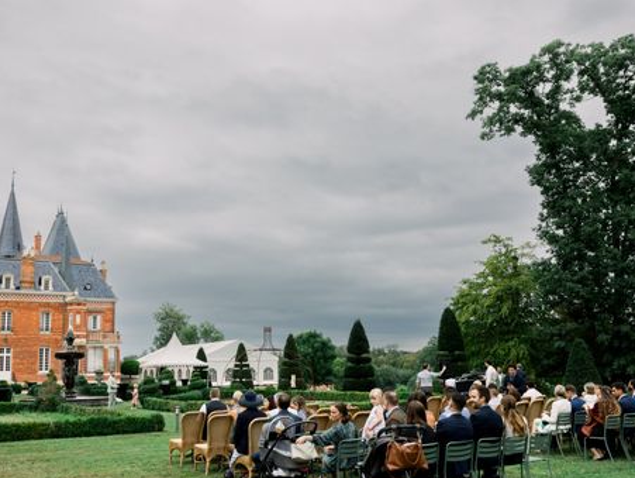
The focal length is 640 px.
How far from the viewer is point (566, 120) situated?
28.0 metres

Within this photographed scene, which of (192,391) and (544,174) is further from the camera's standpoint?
(192,391)

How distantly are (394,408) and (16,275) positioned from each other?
4705 cm

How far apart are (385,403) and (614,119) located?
934 inches

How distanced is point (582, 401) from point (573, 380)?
1239 cm

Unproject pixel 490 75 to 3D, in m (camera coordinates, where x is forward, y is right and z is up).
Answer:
(28.64, 7.48, 7.06)

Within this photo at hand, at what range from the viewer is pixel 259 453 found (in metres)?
8.49

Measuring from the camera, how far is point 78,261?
2322 inches

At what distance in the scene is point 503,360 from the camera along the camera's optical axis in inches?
1488

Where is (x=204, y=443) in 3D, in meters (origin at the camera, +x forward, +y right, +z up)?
(11.16, -2.01, -3.65)

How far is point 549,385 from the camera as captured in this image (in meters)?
30.9

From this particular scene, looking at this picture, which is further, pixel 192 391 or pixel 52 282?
pixel 52 282

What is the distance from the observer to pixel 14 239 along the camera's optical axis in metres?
52.8

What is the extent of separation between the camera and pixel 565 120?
27907 millimetres

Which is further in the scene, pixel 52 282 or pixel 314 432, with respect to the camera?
pixel 52 282

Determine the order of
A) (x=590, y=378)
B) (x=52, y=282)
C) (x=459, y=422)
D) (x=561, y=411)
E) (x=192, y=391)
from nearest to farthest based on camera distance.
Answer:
1. (x=459, y=422)
2. (x=561, y=411)
3. (x=590, y=378)
4. (x=192, y=391)
5. (x=52, y=282)

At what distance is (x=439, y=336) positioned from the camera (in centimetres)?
3236

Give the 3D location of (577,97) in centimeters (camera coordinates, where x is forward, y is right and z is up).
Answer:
(2814, 1102, 594)

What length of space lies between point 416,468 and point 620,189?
77.9ft

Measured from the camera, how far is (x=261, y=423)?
985cm

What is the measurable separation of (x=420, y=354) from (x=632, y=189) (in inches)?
1859

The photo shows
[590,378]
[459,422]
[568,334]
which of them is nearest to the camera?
[459,422]

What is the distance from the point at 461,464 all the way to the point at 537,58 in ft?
78.1
